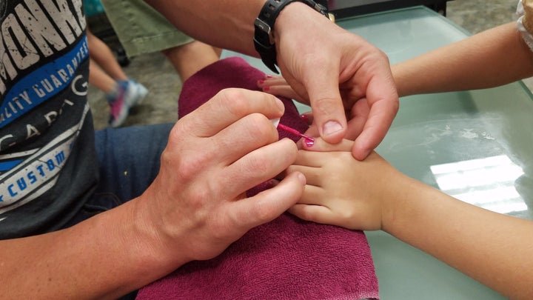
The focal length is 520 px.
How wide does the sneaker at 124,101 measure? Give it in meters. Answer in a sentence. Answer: I'd put it at 0.08 m.
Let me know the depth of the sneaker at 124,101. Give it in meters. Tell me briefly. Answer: Close to 1.76 m.
